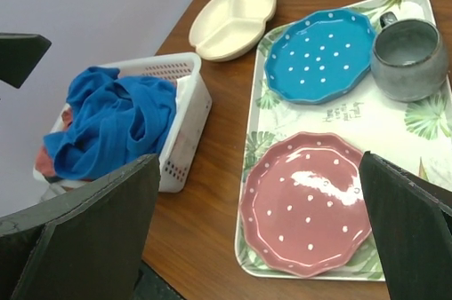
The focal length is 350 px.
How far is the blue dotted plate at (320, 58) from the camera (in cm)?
56.9
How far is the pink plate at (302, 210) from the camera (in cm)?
47.9
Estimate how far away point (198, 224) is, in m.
0.56
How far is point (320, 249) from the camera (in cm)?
44.1
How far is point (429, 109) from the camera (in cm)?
47.2
